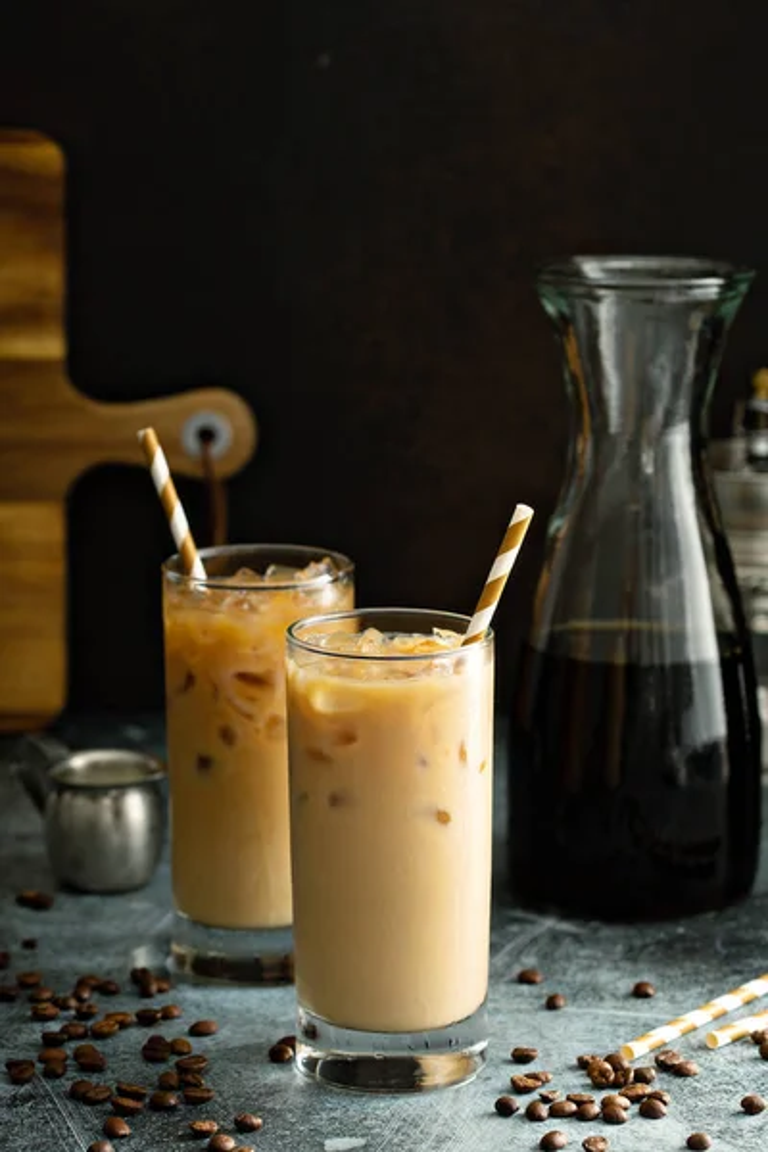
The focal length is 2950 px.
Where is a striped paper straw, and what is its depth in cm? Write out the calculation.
Location: (171, 504)
Edges: (144, 429), (198, 578)
Size in pixels = √((198 - 144)² + (578 - 429)²) = 158 px
True size ≈ 5.5 cm
Depth = focal length × true size / size in pixels = 2950 × 5.5 / 158 = 102.7 cm
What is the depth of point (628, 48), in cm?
130.4
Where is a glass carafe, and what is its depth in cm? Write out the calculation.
Location: (638, 615)
Edges: (632, 914), (644, 258)
Size in pixels = √((644 - 632)² + (914 - 258)²) = 656 px
True size ≈ 24.1 cm
Depth = focal length × true size / size in pixels = 2950 × 24.1 / 656 = 108.4 cm
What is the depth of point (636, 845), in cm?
107.8
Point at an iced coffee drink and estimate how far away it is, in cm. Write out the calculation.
Location: (388, 838)
Edges: (388, 611), (388, 1083)
Size in pixels = 1083 - 611 = 472 px
True size ≈ 15.2 cm
Depth = focal length × true size / size in pixels = 2950 × 15.2 / 472 = 95.0 cm
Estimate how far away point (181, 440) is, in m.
1.316
